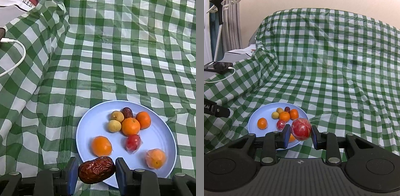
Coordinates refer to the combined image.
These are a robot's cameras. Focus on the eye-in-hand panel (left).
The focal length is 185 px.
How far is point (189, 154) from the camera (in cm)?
36.7
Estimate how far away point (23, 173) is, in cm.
23.3
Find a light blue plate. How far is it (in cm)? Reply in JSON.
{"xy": [160, 134], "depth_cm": 38.0}
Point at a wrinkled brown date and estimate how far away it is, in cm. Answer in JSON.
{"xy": [96, 169], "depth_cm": 13.8}
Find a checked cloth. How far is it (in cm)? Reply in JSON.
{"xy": [178, 37], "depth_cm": 59.9}
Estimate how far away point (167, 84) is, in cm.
50.4
